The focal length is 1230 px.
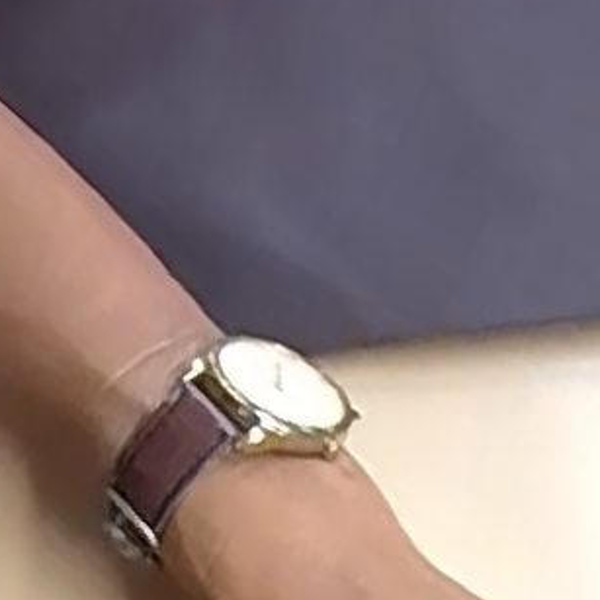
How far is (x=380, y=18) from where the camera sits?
488 mm

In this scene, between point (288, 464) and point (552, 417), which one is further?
point (552, 417)

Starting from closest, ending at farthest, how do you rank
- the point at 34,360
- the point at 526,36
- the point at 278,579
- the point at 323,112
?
the point at 278,579
the point at 34,360
the point at 526,36
the point at 323,112

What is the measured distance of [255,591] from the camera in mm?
261

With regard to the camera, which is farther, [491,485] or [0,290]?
[491,485]

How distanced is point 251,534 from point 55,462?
0.200ft

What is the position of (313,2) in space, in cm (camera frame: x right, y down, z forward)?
(0.5, -11.8, 48.5)

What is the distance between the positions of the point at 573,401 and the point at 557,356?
0.050 feet

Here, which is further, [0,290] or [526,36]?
[526,36]

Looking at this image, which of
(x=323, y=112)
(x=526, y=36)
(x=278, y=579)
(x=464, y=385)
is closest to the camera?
(x=278, y=579)

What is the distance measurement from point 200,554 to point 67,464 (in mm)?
48

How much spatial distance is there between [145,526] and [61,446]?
0.033 meters

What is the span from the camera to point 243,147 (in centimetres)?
52.9

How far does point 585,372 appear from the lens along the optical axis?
344 millimetres

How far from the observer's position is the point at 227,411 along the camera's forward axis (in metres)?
0.275

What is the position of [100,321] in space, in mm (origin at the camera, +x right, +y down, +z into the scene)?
(-47, 5, 287)

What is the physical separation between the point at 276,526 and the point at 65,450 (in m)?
0.059

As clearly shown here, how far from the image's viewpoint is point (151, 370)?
285 mm

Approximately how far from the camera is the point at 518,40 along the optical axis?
46.7 centimetres

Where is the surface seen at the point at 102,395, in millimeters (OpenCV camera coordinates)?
(-45, 22, 282)

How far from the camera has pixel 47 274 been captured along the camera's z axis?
0.950ft

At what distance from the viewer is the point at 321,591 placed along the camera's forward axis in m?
0.260

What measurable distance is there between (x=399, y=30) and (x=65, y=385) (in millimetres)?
254
